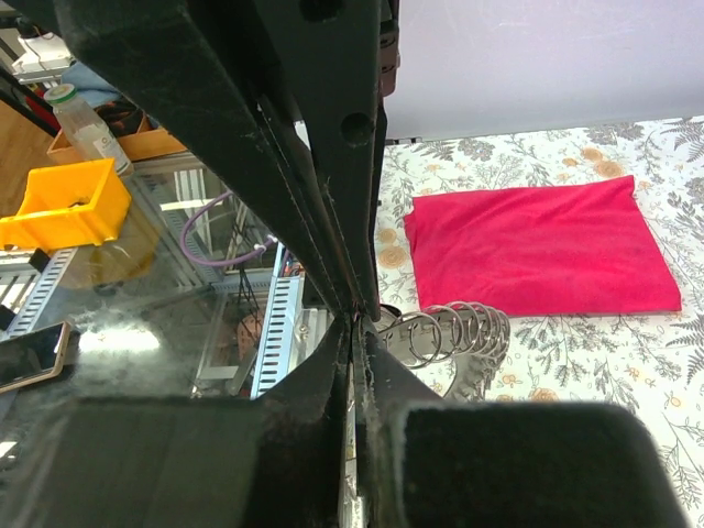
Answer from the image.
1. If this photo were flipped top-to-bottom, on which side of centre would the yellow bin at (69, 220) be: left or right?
left
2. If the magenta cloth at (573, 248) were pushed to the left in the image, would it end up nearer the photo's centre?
yes
